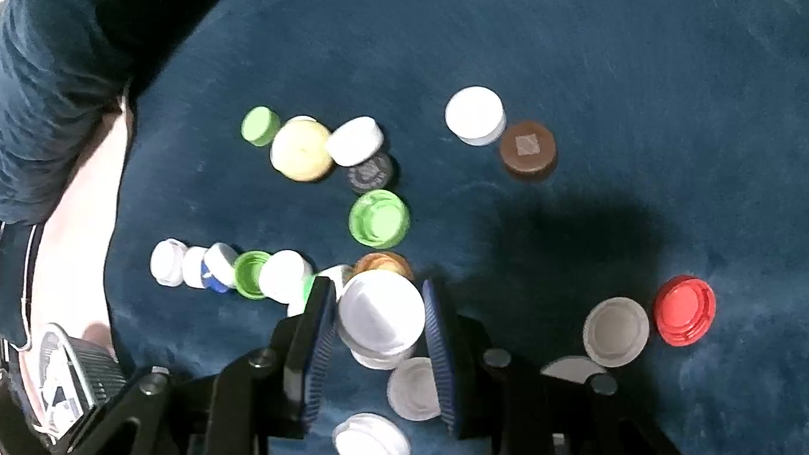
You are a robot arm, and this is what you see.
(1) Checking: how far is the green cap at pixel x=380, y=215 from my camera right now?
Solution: 0.195 m, roughly.
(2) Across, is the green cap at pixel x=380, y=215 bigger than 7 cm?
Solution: no
